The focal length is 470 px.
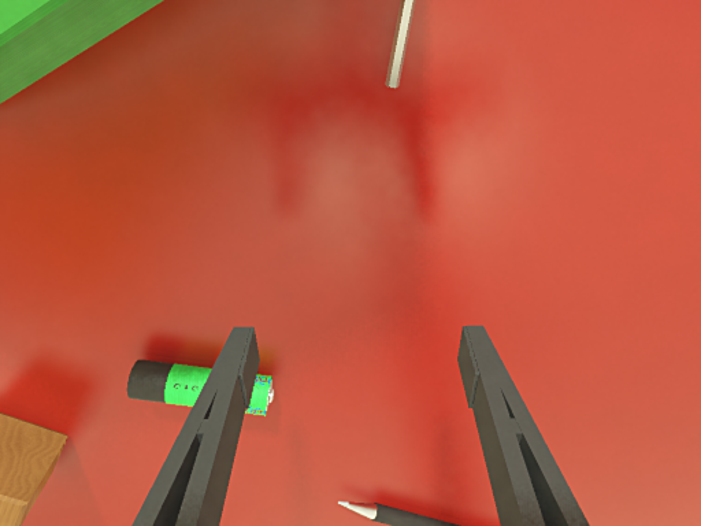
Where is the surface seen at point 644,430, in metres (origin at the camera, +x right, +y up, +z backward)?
(0.122, -0.070, -0.197)

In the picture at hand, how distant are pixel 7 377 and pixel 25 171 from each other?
0.096 meters

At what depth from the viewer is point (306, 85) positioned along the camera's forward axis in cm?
12.3

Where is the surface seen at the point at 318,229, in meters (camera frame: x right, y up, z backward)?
(-0.010, 0.010, -0.146)

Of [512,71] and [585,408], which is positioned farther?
[585,408]

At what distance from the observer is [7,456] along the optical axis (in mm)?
188

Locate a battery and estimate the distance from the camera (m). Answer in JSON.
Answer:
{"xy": [185, 385], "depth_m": 0.170}

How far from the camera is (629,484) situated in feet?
0.716

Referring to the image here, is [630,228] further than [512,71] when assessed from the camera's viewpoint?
Yes

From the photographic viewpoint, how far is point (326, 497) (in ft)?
0.755

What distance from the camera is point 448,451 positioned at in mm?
207

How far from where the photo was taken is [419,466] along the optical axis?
0.214 meters

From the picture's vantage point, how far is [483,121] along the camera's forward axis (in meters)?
0.127

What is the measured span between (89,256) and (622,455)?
22.6 cm

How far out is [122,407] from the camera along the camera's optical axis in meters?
0.196

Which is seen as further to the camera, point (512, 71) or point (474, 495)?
point (474, 495)

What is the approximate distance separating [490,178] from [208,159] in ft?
0.264

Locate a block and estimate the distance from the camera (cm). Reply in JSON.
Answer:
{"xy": [25, 465], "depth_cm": 18.9}

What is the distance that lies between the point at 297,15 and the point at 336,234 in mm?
61
